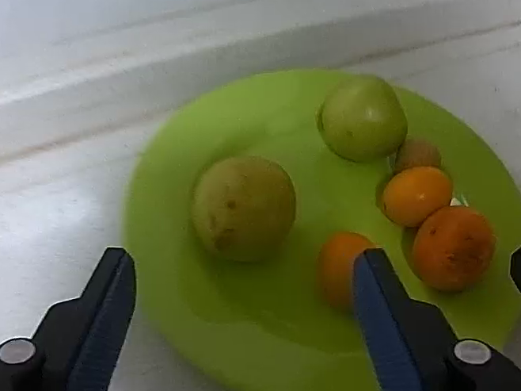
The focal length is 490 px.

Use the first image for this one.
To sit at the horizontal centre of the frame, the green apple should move left.
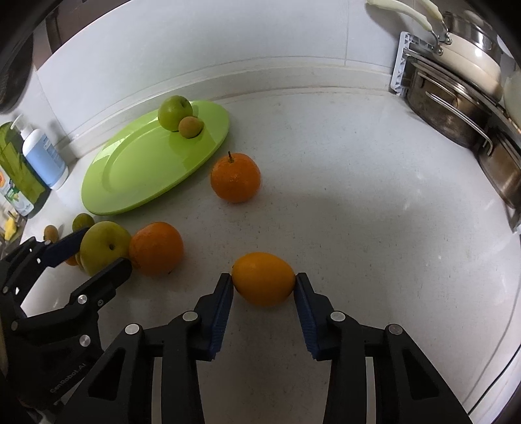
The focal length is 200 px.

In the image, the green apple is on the left.
